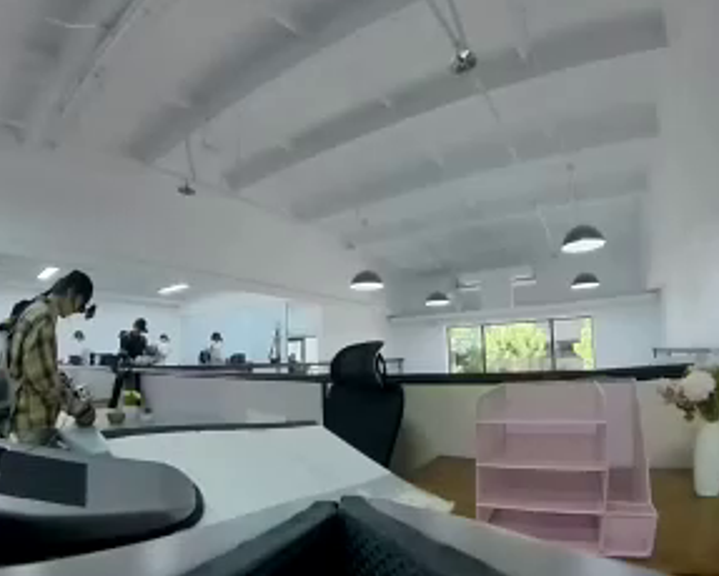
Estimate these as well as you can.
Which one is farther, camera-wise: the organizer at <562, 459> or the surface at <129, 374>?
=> The surface at <129, 374> is the more distant one.
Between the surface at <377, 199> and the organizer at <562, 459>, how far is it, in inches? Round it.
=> Estimated: 190 inches.
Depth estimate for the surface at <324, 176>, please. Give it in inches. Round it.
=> It's 196 inches away.
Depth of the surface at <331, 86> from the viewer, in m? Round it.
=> The camera is 3.52 meters from the surface at <331, 86>.
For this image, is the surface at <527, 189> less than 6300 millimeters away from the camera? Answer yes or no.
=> Yes.
